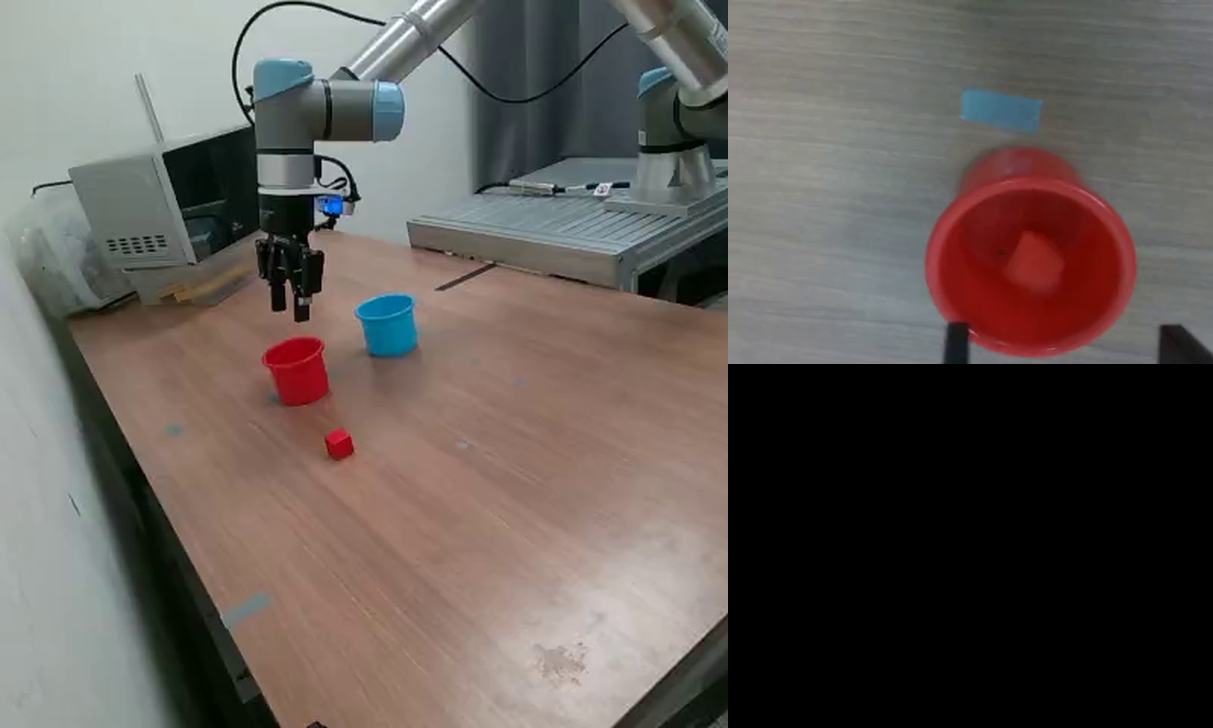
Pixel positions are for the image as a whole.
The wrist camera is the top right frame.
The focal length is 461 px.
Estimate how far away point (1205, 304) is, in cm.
29.9
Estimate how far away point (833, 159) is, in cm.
27.4
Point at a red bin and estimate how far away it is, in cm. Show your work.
Location: (1031, 321)
Endpoints: (958, 194), (1101, 334)
Size in the image = sqrt((1101 - 958)^2 + (334 - 194)^2) = 200 px
Actual size: about 9.4 cm
Distance = focal length * actual size / size in the image = 461 * 9.4 / 200 = 21.7 cm
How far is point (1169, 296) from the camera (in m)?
0.30
